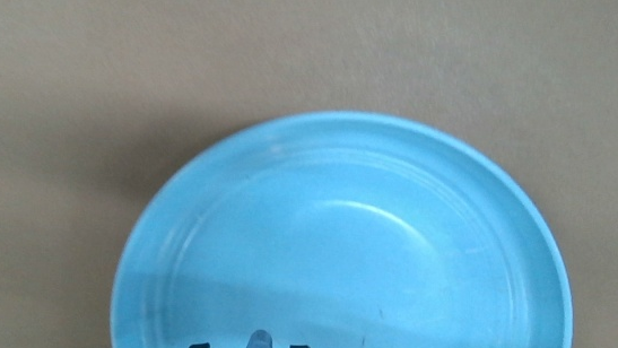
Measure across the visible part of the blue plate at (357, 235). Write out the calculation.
Physical size ≈ 18.3 cm
Edges: (131, 234), (571, 313)
Apparent size = √((571 - 131)² + (313 - 234)²) = 447 px
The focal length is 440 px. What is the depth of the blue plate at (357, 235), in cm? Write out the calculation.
Distance from the camera = focal length · physical size / apparent size = 440 · 18.3 / 447 = 18.0 cm
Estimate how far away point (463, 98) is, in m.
0.19
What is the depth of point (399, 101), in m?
0.19
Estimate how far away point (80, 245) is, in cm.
21.1
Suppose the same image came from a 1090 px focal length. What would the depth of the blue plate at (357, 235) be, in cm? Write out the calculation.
Distance from the camera = focal length · physical size / apparent size = 1090 · 18.3 / 447 = 44.6 cm
